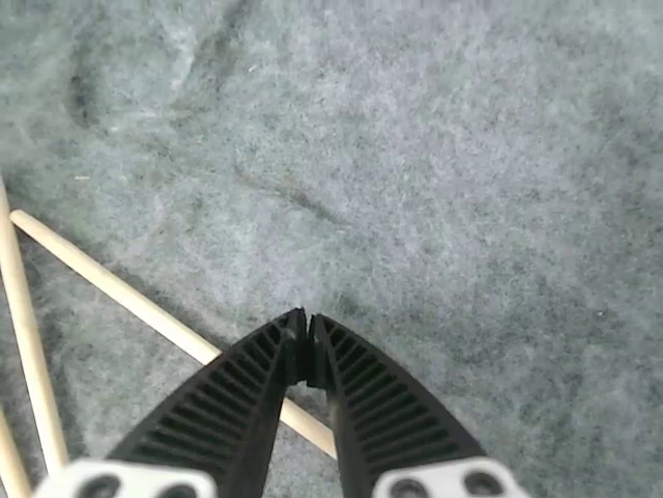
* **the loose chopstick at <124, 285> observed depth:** 6 inches
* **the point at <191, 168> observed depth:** 6 inches
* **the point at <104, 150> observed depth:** 6 inches
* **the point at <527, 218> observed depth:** 5 inches
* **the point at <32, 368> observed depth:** 5 inches
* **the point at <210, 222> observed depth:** 6 inches
